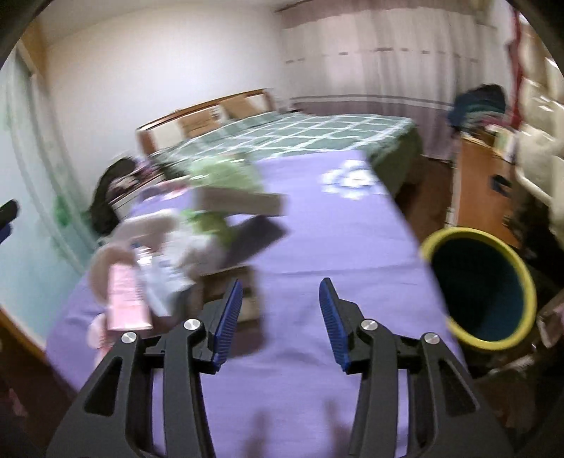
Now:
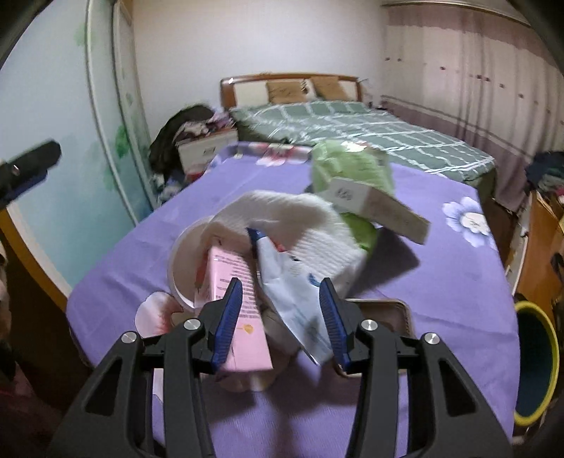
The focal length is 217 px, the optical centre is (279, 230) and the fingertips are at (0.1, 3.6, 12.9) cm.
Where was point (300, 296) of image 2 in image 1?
[164, 279]
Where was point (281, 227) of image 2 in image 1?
[151, 237]
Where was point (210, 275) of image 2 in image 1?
[109, 284]
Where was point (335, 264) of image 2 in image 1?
[182, 249]
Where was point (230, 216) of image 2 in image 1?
[117, 241]
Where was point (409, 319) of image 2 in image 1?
[253, 279]
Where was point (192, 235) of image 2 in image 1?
[99, 261]
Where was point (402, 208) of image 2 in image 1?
[242, 193]
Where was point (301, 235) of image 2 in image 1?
[164, 237]
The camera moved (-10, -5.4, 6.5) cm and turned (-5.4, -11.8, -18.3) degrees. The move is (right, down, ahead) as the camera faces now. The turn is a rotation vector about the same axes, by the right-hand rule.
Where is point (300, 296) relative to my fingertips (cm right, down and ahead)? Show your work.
Same point in image 1: (164, 279)
Lens distortion: too large to triangulate
Estimated depth ≈ 14.5 cm
Right of the camera ≈ 1.4 cm
Down from the camera ≈ 4.6 cm
From the fingertips = (right, down, depth) - fingertips = (1.4, 4.6, 14.5) - (0.1, 3.6, 12.9) = (1.3, 1.0, 1.6) cm
Between the fingers? maybe
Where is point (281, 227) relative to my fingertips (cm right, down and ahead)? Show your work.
Same point in image 1: (151, 237)
Lens distortion: too large to triangulate
Estimated depth ≈ 19.7 cm
Right of the camera = (x - centre x) × depth / focal length = (281 - 279) × 19.7 / 217 = 0.2 cm
Down from the camera = (y - centre y) × depth / focal length = (227 - 230) × 19.7 / 217 = -0.3 cm
From the fingertips = (right, down, depth) - fingertips = (0.2, -0.3, 19.7) - (0.1, 3.6, 12.9) = (0.1, -3.9, 6.8) cm
Between the fingers? no
